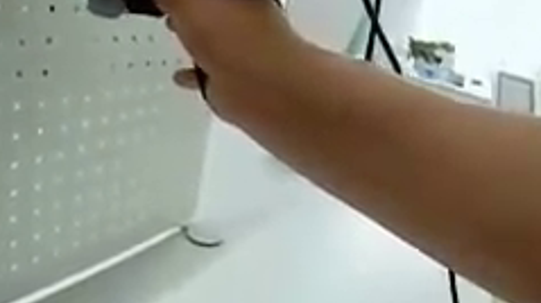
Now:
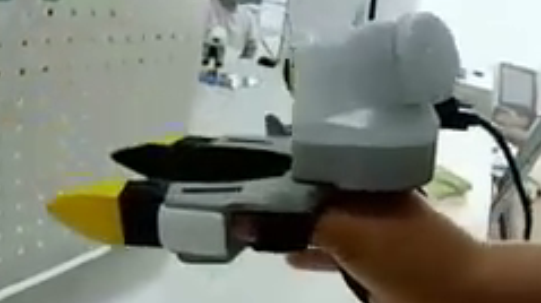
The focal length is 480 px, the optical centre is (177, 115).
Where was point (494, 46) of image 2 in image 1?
[493, 55]
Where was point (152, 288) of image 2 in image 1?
[171, 298]
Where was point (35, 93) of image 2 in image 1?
[57, 95]
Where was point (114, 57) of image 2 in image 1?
[138, 59]
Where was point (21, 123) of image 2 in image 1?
[42, 126]
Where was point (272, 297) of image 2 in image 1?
out of view
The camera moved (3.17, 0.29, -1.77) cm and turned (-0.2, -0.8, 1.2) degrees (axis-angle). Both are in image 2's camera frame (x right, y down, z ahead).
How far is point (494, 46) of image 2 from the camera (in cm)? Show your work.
In image 1: (493, 55)
Lens distortion: too large to triangulate
Depth ~ 460.2 cm
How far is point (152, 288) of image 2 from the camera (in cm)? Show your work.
In image 1: (171, 298)
Lens distortion: too large to triangulate
Depth ~ 50.1 cm
